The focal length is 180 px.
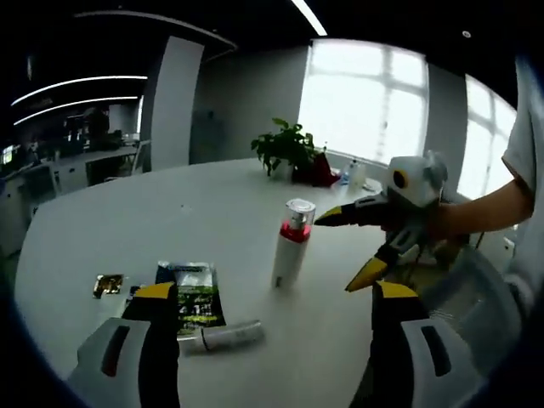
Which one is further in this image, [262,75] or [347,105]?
[262,75]

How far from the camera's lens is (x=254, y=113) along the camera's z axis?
2.692 m

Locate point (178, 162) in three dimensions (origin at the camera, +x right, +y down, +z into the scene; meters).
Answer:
(-1.626, -0.690, 2.641)

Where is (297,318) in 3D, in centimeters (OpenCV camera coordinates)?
(3.6, 18.2, 24.5)

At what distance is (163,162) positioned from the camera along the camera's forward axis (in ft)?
7.853

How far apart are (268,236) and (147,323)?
0.352m

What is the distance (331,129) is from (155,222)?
2389 mm

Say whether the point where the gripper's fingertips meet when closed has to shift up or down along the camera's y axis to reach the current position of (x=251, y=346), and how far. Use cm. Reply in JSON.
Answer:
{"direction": "down", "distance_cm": 14.5}

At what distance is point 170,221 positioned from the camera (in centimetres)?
45.0

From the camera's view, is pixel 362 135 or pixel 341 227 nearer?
pixel 341 227

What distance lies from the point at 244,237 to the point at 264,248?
0.064 meters

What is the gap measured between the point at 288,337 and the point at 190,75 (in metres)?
3.259

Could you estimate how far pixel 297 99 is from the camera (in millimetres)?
2315

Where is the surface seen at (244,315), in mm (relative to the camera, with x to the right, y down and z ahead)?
(-48, 172, 238)

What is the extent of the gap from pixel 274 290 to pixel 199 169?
0.948 m

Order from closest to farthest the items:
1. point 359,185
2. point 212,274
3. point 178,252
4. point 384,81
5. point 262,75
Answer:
1. point 212,274
2. point 178,252
3. point 359,185
4. point 384,81
5. point 262,75

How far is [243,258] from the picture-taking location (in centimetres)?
36.8

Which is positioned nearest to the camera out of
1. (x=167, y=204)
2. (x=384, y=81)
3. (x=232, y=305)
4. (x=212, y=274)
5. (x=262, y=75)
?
(x=232, y=305)

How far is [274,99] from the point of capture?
8.127 feet

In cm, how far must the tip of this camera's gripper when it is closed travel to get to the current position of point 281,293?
20.1

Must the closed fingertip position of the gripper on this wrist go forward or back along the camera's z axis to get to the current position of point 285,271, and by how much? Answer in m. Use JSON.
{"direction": "forward", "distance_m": 0.144}

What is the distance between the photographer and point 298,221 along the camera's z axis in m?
0.242

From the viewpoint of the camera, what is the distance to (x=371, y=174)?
2.077m

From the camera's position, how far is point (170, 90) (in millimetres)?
1966

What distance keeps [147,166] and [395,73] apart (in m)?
3.837

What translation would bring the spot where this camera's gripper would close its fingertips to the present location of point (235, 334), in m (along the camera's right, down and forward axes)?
(-0.049, 0.115, 0.057)

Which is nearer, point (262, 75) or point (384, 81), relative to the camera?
point (384, 81)
